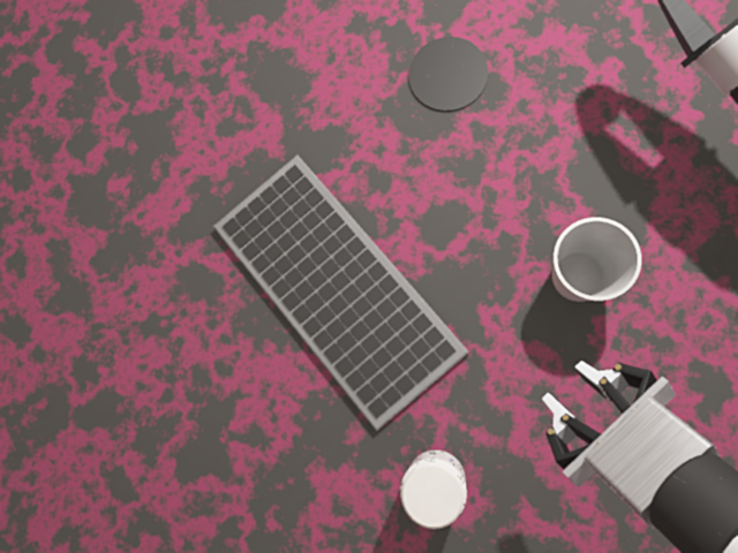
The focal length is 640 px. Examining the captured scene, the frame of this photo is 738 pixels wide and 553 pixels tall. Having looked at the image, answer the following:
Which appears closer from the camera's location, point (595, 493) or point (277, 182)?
point (595, 493)

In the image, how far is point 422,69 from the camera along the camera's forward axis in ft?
2.486

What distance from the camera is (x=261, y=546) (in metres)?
0.695

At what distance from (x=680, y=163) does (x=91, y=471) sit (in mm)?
744

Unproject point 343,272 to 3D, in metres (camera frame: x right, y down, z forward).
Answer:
(-0.029, -0.004, 0.716)

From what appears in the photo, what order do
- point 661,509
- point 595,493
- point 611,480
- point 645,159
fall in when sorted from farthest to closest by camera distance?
point 645,159 → point 595,493 → point 611,480 → point 661,509

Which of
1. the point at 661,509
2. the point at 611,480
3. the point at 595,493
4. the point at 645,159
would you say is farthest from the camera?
the point at 645,159

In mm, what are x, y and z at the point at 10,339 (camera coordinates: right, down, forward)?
(-433, 76, 777)

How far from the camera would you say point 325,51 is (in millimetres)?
783

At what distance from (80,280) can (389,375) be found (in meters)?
0.394

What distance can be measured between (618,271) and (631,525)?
257 millimetres

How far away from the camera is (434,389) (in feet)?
2.289

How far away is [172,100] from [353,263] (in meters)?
0.317

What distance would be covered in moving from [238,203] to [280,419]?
0.258 m

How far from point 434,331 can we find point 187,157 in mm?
368

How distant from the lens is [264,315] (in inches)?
29.06

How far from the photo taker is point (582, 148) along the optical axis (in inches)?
28.33

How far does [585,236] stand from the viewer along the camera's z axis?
649 millimetres

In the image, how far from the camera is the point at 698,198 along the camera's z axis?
2.274ft

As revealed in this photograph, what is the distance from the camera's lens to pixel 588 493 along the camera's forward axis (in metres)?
0.659

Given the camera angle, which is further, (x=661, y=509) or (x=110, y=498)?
(x=110, y=498)

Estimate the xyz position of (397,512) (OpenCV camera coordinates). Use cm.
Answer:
(3.0, 25.0, 68.2)
